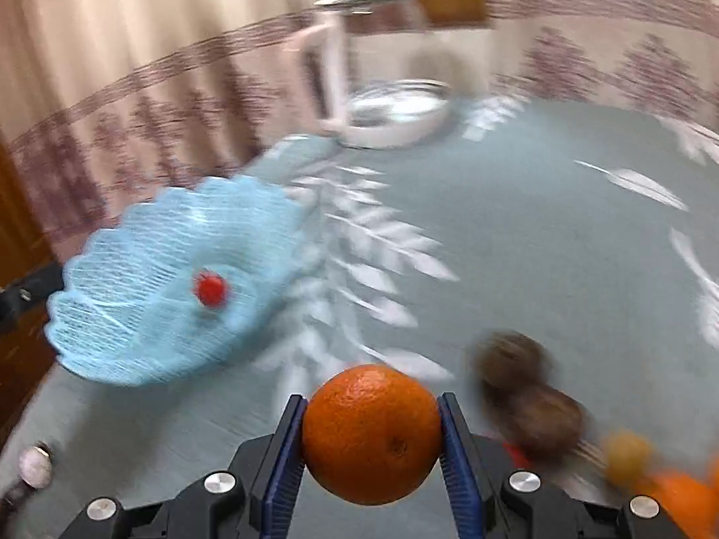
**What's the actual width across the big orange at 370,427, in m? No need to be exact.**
0.04 meters

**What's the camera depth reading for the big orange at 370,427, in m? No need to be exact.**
0.10 meters

